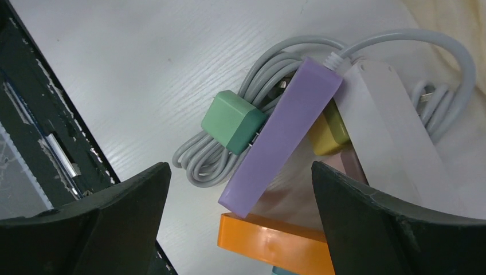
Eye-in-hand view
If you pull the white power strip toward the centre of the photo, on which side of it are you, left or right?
Left.
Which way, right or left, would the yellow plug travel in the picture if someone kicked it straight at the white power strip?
Right.
